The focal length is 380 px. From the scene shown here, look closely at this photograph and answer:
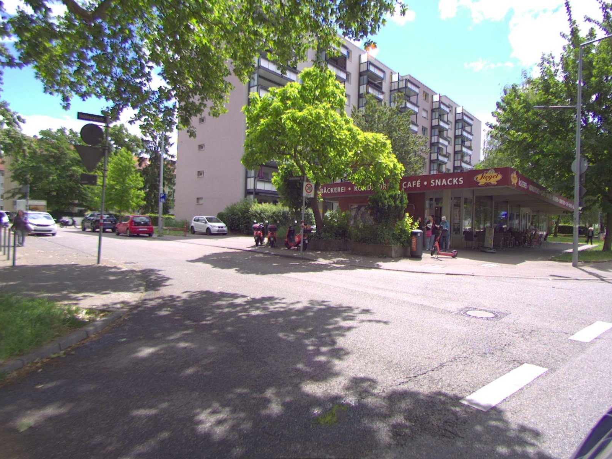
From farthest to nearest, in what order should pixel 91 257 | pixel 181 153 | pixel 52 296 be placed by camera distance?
pixel 181 153
pixel 91 257
pixel 52 296

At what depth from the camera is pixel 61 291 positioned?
294 inches

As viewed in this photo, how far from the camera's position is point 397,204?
50.2 ft

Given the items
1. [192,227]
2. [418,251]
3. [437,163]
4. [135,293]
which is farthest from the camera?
[437,163]

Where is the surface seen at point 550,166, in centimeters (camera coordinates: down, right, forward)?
(-324, 1310, 2009)

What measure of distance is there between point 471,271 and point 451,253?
11.5ft

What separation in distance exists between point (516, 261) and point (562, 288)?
5.37 metres

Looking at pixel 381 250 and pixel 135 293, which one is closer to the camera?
pixel 135 293

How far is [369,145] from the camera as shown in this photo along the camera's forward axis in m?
14.7

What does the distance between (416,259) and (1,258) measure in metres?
13.4

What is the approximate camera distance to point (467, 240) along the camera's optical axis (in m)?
20.4

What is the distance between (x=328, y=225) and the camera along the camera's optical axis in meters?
17.9

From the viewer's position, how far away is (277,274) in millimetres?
10401

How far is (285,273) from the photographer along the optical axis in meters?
10.6

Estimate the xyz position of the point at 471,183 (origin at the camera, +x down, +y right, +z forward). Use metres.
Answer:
(-2.01, 7.46, 17.03)

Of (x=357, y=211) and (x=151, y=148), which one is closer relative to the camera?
(x=357, y=211)

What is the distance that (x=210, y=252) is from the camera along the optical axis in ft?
51.7

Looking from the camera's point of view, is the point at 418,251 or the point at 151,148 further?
the point at 151,148

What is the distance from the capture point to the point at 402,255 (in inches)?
584

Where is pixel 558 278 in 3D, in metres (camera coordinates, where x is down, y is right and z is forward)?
(1.36, 7.29, 10.86)

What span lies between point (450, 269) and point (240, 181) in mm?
26343

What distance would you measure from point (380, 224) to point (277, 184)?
22.3 feet

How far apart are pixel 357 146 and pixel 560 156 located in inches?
475
